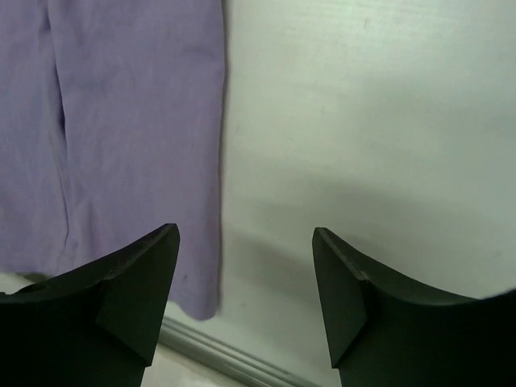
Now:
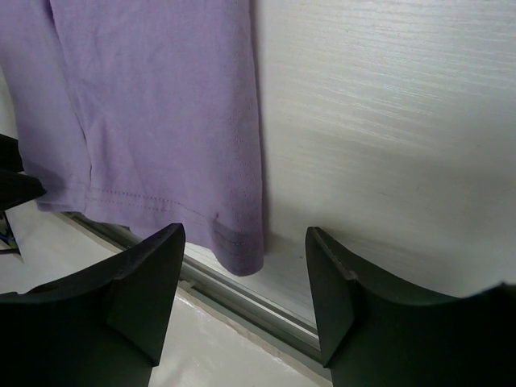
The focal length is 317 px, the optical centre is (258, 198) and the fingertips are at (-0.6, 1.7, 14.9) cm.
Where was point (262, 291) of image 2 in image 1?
[215, 335]
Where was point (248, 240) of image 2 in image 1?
[207, 296]
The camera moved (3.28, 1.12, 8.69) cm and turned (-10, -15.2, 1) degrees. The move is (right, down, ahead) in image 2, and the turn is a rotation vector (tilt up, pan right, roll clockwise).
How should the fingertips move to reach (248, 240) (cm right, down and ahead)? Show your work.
Match in image 1: (207, 296)
Lens distortion: small
Without the rotation = (207, 296) rotated by (10, 15.2, -1) degrees = (293, 237)
Shift in x = 293 - 248 = 45 px
Pixels from centre = 293 - 258 = 35 px
Depth = (focal length * move right - pixels from centre * move ahead) / shift = (317 * 3.28 - 35 * 8.69) / 45 = (1039.76 - 304.15) / 45 = 735.61 / 45 = 16.3 cm
Right of the camera = (x - centre x) * depth / focal length = (248 - 258) * 16.3 / 317 = -0.5 cm
Down from the camera = (y - centre y) * depth / focal length = (240 - 198) * 16.3 / 317 = 2.2 cm
From the fingertips = (right, down, depth) - fingertips = (-0.5, 2.2, 16.3) - (-0.6, 1.7, 14.9) = (0.1, 0.5, 1.4) cm
Between the fingers? maybe
